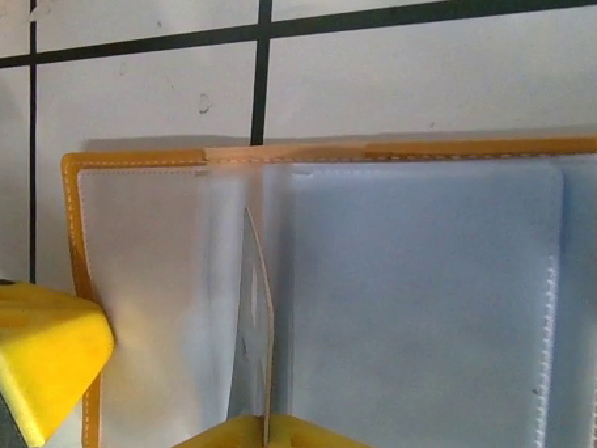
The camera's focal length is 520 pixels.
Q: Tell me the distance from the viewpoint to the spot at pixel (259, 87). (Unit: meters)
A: 0.132
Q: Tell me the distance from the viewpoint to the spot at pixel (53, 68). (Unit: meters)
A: 0.174
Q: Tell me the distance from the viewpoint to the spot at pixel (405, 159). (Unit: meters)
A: 0.111
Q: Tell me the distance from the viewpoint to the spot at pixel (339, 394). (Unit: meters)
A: 0.117
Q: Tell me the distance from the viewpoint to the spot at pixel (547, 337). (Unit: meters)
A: 0.097
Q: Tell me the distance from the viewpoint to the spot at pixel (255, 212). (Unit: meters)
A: 0.127
